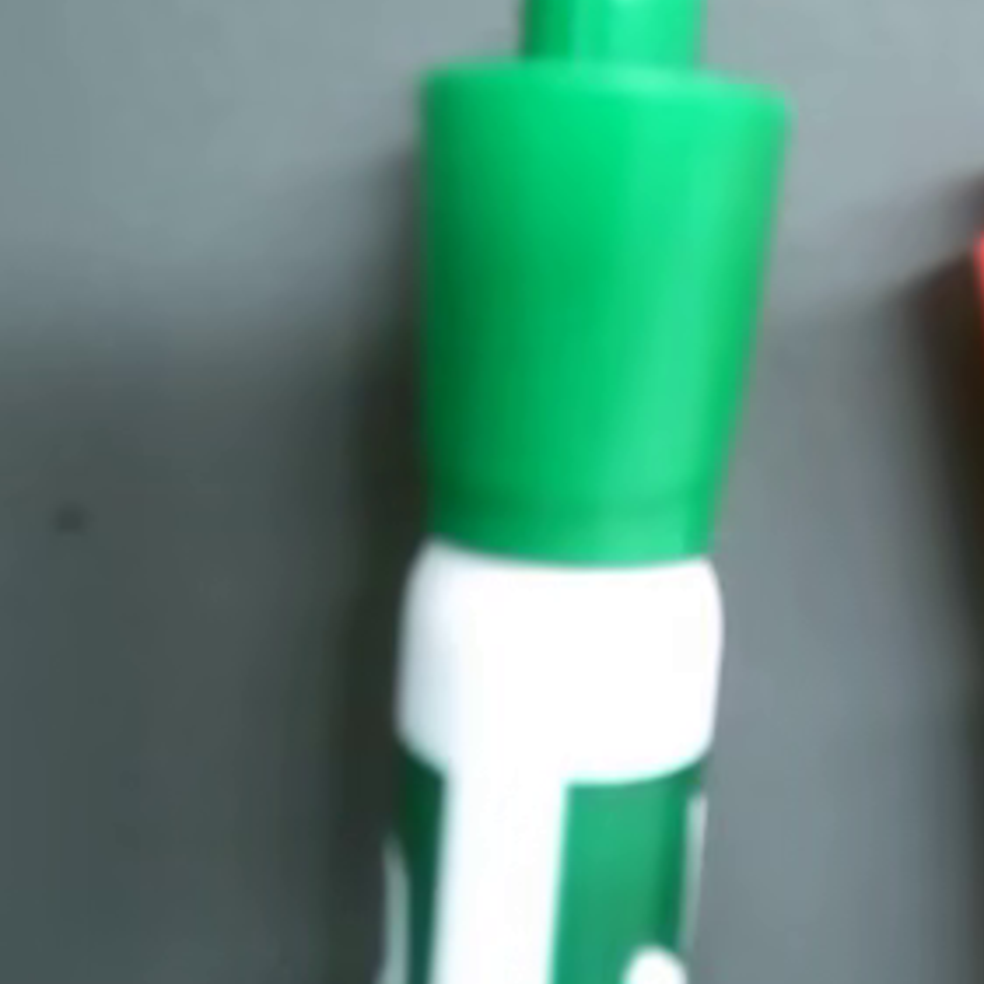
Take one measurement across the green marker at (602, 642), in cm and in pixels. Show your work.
Actual size ≈ 1.6 cm
Edges: (405, 631), (719, 649)
Size in the image = √((719 − 405)² + (649 − 631)²) = 315 px
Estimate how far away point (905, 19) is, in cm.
6.8
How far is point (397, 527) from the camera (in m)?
0.076
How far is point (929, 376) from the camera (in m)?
0.073
